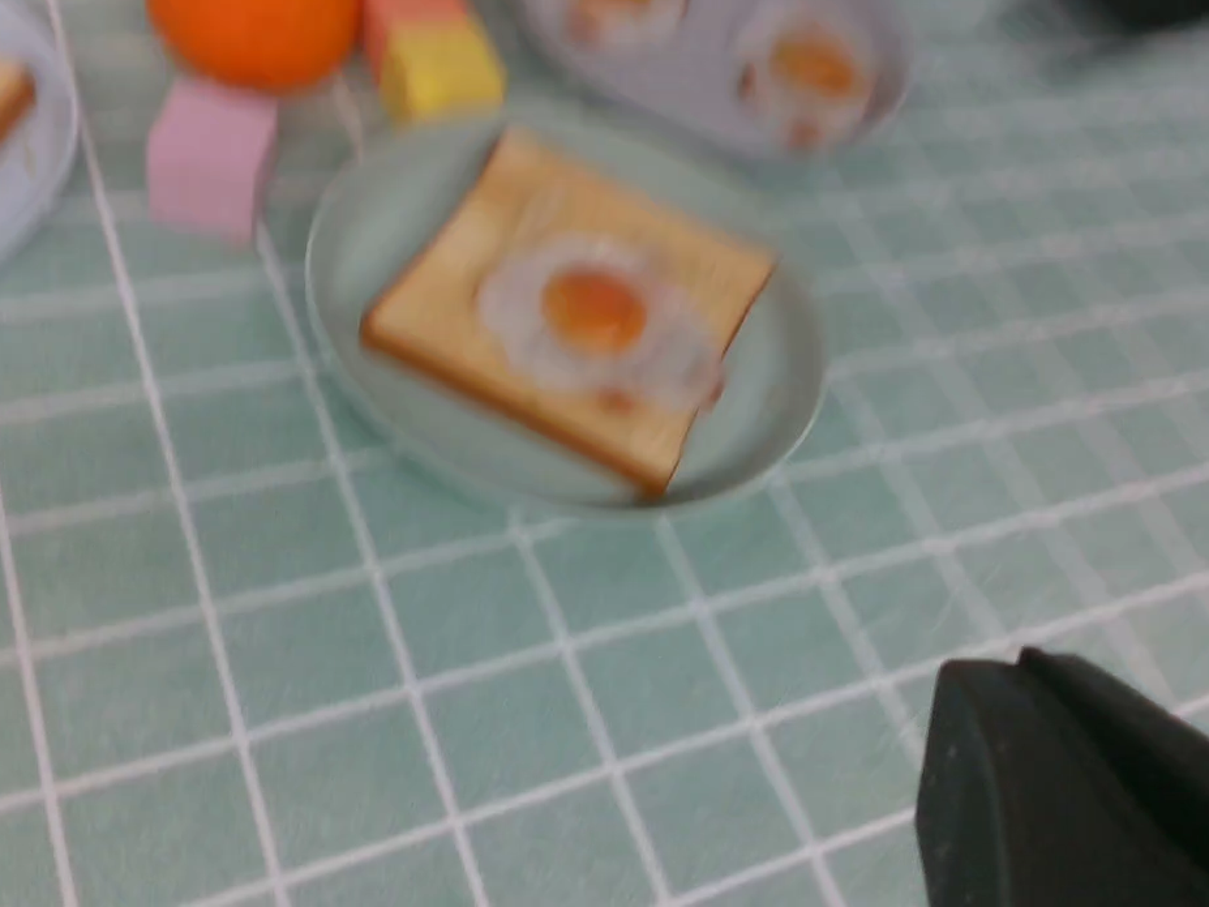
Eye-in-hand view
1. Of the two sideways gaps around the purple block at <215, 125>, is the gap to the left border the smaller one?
yes
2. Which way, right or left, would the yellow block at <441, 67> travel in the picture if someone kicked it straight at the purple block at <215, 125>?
left
